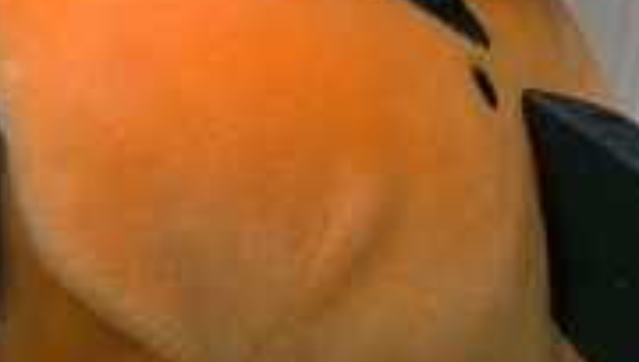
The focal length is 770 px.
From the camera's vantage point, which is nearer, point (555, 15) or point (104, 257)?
point (104, 257)

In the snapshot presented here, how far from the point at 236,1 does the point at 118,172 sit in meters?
0.02

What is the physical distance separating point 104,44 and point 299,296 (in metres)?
0.03

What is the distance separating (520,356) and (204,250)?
0.04 metres

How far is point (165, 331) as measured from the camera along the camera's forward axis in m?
0.07

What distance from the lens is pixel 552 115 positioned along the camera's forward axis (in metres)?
0.09

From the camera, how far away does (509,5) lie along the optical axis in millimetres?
99

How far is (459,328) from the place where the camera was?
7.8cm

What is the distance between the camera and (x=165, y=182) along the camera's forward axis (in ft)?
0.23

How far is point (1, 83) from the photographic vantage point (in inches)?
2.91

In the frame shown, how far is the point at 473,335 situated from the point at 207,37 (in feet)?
0.12

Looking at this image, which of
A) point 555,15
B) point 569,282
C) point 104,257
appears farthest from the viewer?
point 555,15

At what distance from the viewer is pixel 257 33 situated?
2.90 inches

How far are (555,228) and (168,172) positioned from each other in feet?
0.15

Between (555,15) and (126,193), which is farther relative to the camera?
(555,15)

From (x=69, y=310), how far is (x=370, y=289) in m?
0.03

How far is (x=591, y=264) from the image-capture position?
86mm

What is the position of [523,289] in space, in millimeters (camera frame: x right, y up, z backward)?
(20, -11, -85)

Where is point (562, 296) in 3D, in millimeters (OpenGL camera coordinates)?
(26, -12, -91)

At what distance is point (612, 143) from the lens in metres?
0.08

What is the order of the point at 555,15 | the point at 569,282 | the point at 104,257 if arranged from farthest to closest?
the point at 555,15 > the point at 569,282 > the point at 104,257

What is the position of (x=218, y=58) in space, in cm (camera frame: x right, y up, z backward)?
(-1.0, 1.2, -7.2)
